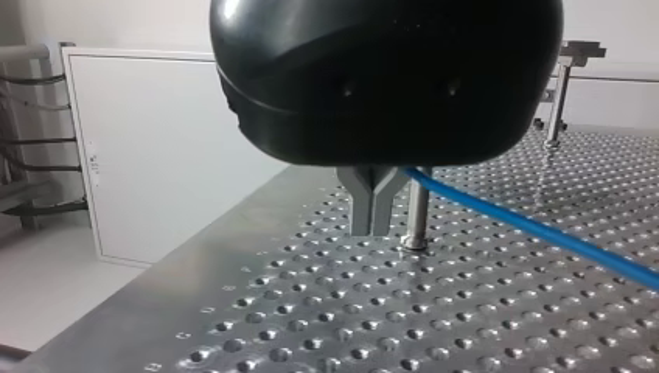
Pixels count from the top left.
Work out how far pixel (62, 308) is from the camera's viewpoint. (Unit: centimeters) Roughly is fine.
About 137 cm.

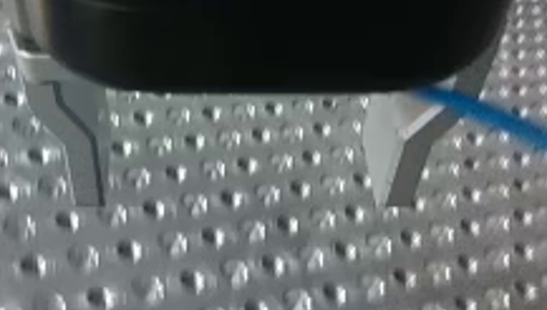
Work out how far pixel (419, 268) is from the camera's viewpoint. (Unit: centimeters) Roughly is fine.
About 26 cm.

